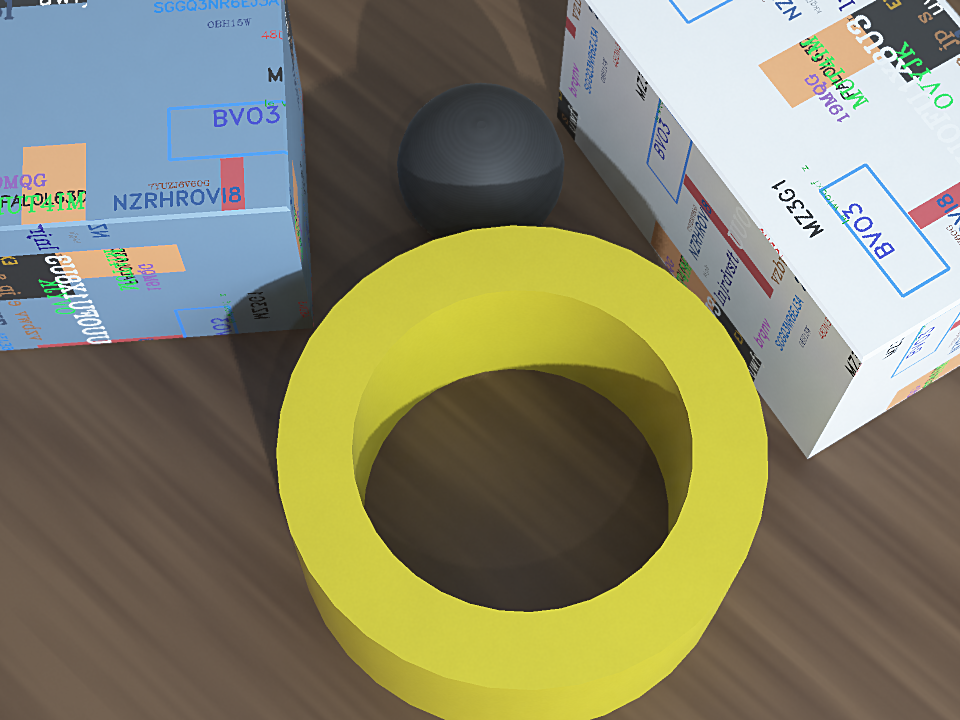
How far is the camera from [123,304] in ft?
1.374

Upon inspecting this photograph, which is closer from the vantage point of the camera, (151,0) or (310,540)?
(310,540)

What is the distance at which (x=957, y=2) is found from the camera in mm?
483

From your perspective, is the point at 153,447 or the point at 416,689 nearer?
the point at 416,689

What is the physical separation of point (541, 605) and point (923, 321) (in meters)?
0.114

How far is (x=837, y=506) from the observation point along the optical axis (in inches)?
16.73

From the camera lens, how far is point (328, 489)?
1.231ft

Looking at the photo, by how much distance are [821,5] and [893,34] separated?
0.018m

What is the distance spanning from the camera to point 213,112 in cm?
39.0

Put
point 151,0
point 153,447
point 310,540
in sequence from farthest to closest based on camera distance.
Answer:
point 153,447, point 151,0, point 310,540

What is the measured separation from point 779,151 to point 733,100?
17 millimetres

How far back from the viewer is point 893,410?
435 mm

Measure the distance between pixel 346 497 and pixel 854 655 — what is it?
13.1 centimetres

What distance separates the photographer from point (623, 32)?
402 millimetres

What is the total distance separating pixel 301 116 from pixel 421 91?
0.036 metres

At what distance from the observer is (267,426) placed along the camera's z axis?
0.432 m

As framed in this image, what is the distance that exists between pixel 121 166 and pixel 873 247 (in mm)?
170

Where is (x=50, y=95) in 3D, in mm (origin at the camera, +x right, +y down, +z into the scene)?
(-99, -61, 391)

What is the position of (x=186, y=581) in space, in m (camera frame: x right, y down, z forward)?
(-0.072, 0.054, 0.416)

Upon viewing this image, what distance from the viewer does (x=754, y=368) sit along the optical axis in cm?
43.0

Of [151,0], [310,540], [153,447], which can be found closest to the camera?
[310,540]

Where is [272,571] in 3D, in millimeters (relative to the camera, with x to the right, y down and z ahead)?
(-51, 52, 417)
